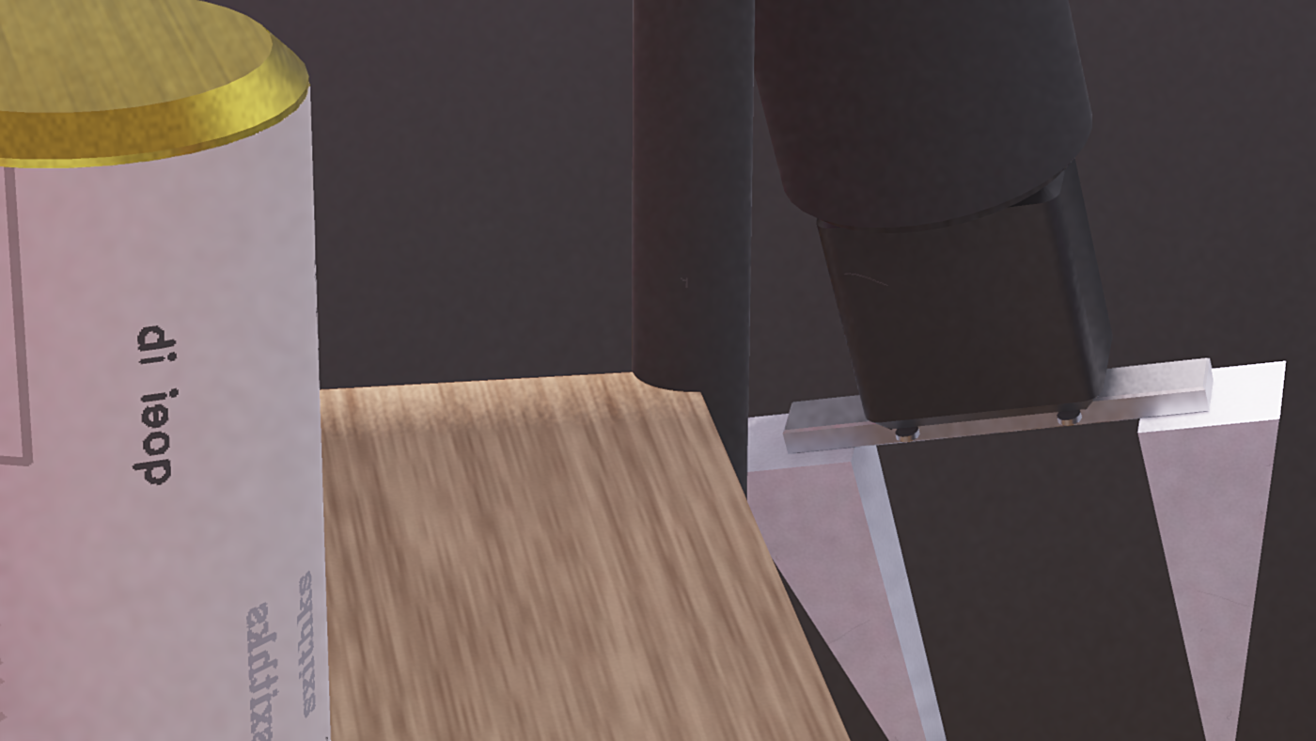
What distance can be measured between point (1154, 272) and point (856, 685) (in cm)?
19.9

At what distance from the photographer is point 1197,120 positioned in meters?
0.962

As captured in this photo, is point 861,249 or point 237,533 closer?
point 237,533

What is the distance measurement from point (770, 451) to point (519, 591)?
199mm

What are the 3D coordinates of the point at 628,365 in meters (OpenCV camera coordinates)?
(-0.008, -0.001, 1.006)

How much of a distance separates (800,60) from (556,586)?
0.502 ft

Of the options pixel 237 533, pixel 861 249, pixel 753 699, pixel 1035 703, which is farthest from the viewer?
pixel 1035 703

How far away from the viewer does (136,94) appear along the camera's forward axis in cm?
42.0

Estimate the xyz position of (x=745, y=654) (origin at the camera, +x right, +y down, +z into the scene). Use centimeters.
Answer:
(1.4, 4.4, 59.0)

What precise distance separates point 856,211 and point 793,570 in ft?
0.341

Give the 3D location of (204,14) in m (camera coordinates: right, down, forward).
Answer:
(-0.053, -0.042, 0.447)

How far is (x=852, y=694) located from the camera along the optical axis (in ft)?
3.399

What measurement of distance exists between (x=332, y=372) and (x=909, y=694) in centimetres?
24.9

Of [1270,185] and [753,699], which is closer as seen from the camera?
[753,699]

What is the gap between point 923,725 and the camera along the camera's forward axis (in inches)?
32.65

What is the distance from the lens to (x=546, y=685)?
580mm

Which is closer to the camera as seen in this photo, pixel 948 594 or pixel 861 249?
pixel 861 249

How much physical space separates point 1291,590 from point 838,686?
0.409 feet

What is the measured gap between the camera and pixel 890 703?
82.6 cm

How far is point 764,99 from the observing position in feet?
2.445

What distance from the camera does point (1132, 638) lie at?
1.020m

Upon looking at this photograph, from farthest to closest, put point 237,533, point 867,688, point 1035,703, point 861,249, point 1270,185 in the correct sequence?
point 1035,703 > point 1270,185 > point 867,688 > point 861,249 > point 237,533

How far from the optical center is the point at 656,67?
66.5cm
